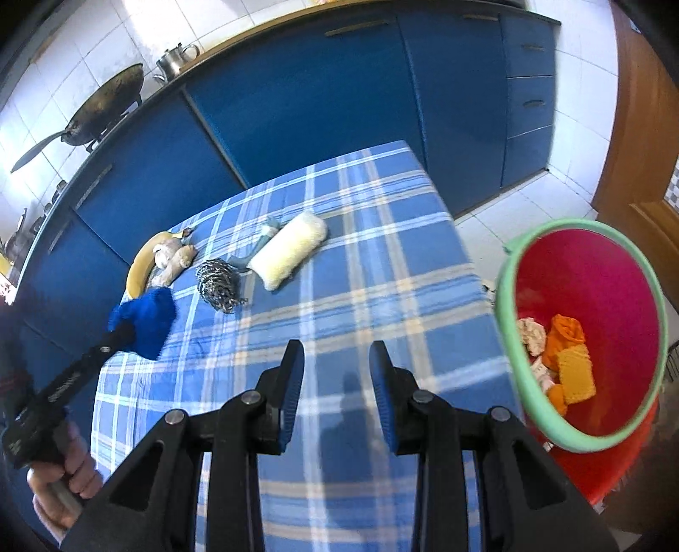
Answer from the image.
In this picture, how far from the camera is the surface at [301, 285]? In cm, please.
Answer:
24.5 cm
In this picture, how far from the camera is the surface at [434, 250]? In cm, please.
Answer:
22.1 cm
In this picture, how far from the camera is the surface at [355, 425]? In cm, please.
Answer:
16.2 cm
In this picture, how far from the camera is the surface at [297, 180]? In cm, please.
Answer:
36.1 cm
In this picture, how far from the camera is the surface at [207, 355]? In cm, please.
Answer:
23.5 cm
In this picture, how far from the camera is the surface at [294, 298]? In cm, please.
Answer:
23.9 cm
